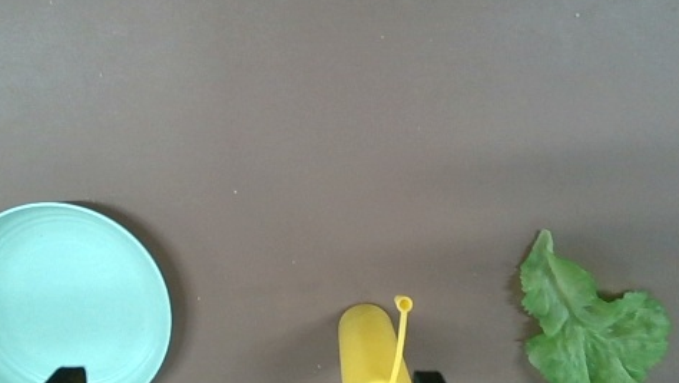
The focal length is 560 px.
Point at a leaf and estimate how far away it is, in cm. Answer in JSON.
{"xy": [595, 350], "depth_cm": 47.6}
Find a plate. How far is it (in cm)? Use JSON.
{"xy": [53, 287], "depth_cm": 49.2}
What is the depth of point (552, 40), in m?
0.447
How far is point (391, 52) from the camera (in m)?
0.454
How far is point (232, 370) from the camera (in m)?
0.505
